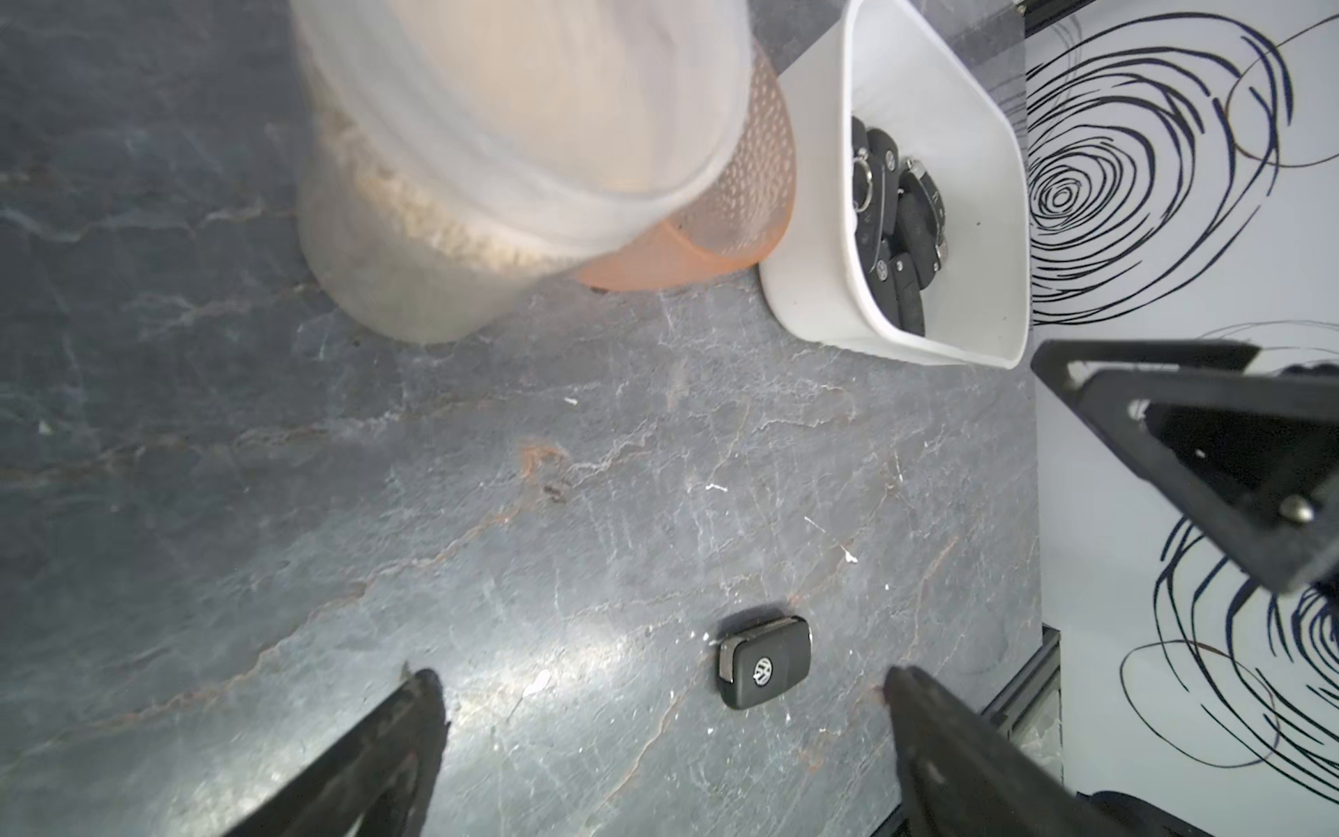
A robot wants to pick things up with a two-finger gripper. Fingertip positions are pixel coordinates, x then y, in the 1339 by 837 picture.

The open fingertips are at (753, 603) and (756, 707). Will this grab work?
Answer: Yes

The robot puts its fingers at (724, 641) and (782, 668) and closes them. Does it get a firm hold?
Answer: No

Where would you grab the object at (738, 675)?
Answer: [[756, 594], [762, 711]]

